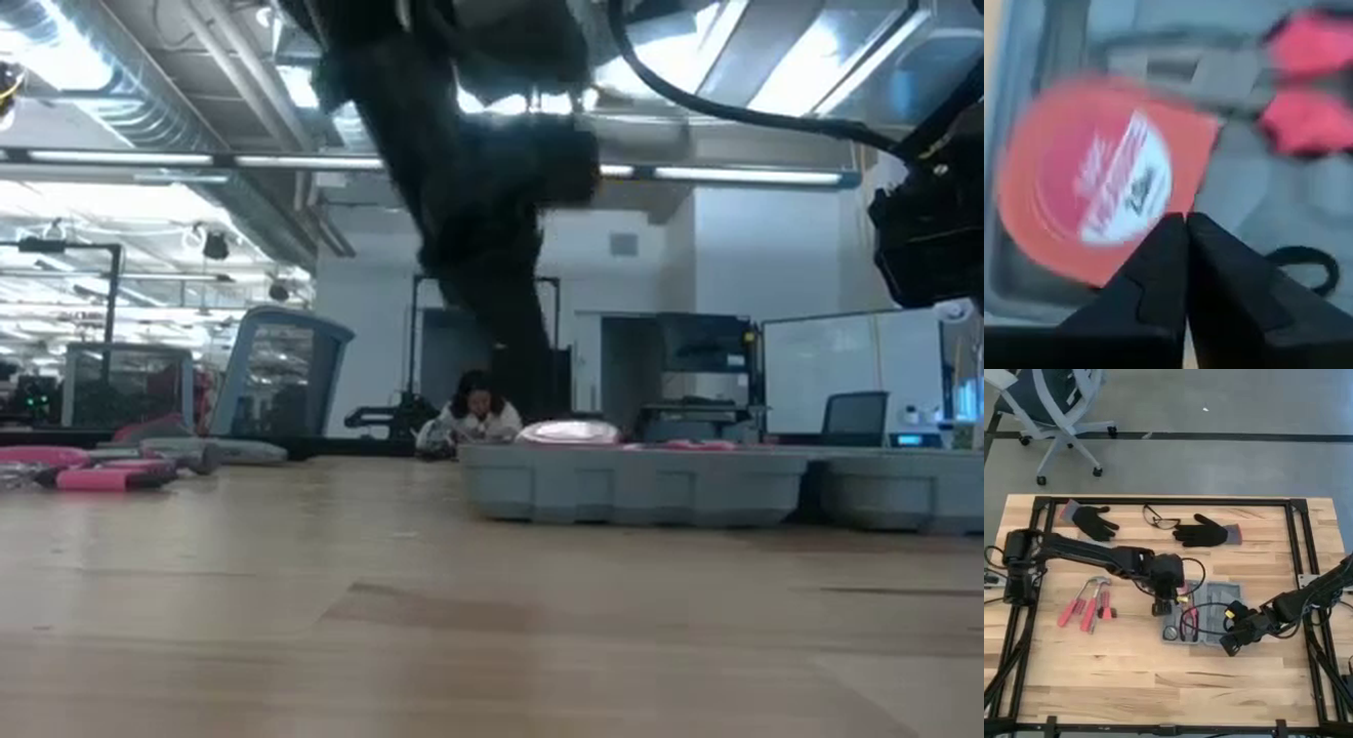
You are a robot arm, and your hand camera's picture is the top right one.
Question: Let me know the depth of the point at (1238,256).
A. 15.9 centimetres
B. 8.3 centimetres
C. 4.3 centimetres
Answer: B

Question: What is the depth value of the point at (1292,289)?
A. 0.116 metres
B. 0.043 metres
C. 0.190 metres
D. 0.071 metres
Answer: D

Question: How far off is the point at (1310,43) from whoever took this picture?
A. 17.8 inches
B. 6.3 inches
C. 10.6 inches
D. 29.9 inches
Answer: B

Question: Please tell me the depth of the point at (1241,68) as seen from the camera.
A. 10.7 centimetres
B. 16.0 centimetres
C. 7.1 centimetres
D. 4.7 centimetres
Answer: B

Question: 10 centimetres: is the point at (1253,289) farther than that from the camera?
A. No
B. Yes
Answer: A

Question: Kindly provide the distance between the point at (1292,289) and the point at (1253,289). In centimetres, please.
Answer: 0.5 centimetres

